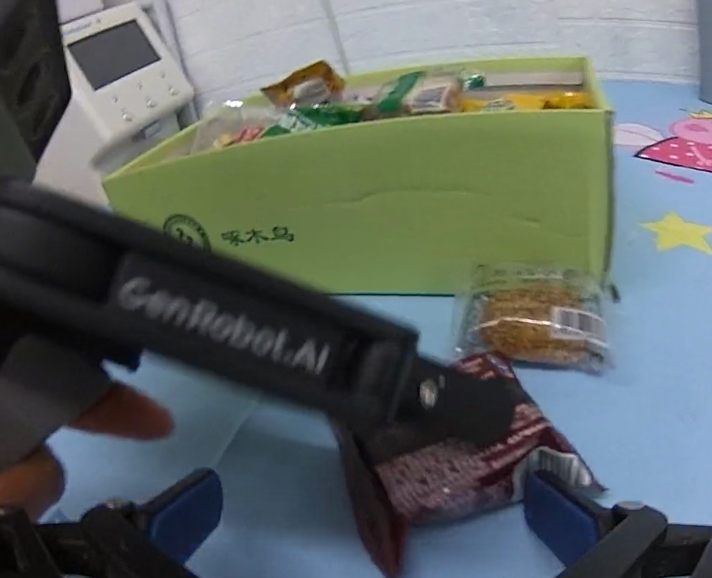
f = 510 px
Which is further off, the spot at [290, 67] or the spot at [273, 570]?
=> the spot at [290, 67]
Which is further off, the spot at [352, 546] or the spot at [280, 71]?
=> the spot at [280, 71]
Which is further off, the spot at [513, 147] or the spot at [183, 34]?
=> the spot at [183, 34]
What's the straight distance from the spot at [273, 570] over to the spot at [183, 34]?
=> about 0.889m
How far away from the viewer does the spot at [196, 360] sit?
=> about 0.086m
